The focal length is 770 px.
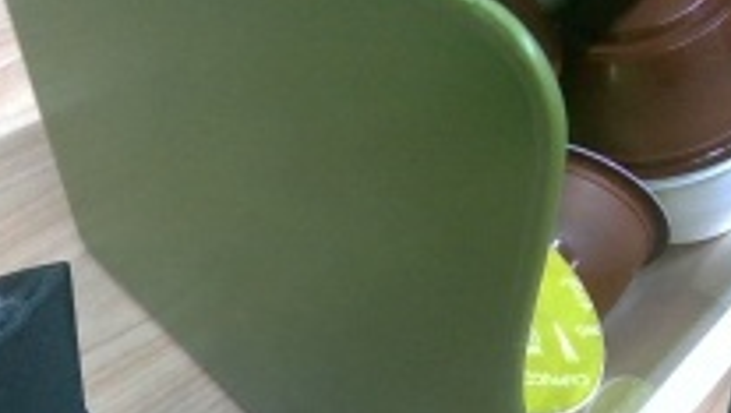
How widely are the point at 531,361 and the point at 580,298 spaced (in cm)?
2.4

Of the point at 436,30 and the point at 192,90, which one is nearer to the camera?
the point at 436,30

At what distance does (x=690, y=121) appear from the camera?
0.164m

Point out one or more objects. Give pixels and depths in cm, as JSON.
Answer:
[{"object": "brown capsule", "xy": [683, 51], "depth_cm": 16.0}]

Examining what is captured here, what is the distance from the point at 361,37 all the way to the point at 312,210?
0.033 m

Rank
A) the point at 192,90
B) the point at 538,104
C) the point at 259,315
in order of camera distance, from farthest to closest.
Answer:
the point at 259,315, the point at 192,90, the point at 538,104

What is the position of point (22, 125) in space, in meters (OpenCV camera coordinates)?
(-0.118, -0.028, 0.262)

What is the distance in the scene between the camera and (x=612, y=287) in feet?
0.560

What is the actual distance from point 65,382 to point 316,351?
5.7 cm

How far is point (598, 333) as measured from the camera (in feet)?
0.497

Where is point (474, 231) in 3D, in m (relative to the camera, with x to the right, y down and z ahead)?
(0.013, 0.003, 0.090)

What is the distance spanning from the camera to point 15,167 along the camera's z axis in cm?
24.6

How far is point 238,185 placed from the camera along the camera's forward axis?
129 millimetres

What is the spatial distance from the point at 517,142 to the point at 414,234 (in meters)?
0.024

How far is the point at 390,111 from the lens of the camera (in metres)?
0.091

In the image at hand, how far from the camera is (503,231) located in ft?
0.284

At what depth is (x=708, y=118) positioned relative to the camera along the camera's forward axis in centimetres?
16.5

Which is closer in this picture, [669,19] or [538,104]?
[538,104]
